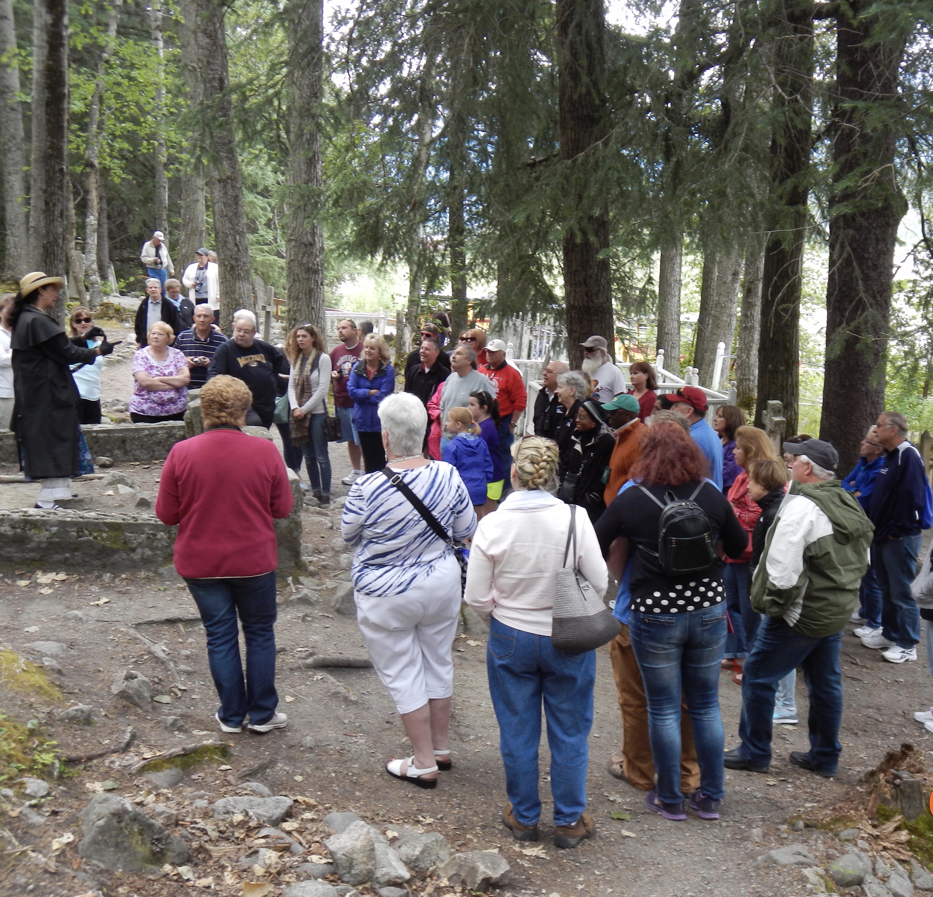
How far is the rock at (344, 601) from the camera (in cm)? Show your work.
Endpoints: (343, 581), (343, 615)
Actual span ≈ 25.6 cm
Apparent span = 615 - 581 = 34 px
Focal length ≈ 860 px
Distance = focal length × actual span / apparent span = 860 × 25.6 / 34 = 647.5 cm
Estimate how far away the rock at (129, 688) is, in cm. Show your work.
Endpoints: (111, 686), (151, 706)
Actual span ≈ 23.8 cm
Apparent span = √((151 - 111)² + (706 - 686)²) = 45 px
Distance = focal length × actual span / apparent span = 860 × 23.8 / 45 = 454.8 cm
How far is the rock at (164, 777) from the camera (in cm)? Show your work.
Endpoints: (146, 779), (183, 771)
Actual span ≈ 16.7 cm
Apparent span = √((183 - 146)² + (779 - 771)²) = 38 px
Distance = focal length × actual span / apparent span = 860 × 16.7 / 38 = 377.9 cm
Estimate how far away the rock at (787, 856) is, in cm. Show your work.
Endpoints: (757, 860), (816, 859)
Actual span ≈ 26.3 cm
Apparent span = √((816 - 757)² + (860 - 859)²) = 59 px
Distance = focal length × actual span / apparent span = 860 × 26.3 / 59 = 383.4 cm
